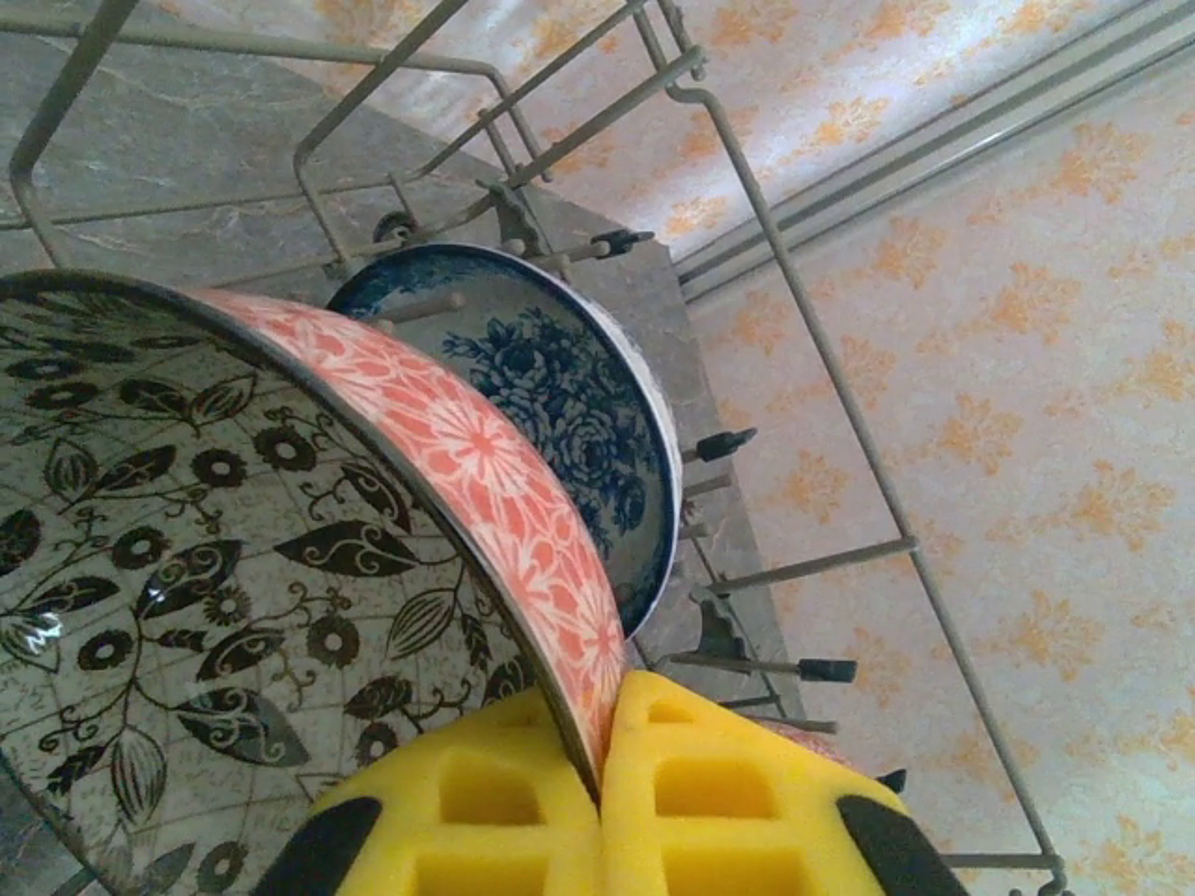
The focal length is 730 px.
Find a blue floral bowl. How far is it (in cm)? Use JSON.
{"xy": [516, 353], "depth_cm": 21.2}
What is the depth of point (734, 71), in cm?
41.2
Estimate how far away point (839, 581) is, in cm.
56.2
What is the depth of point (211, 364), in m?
0.11
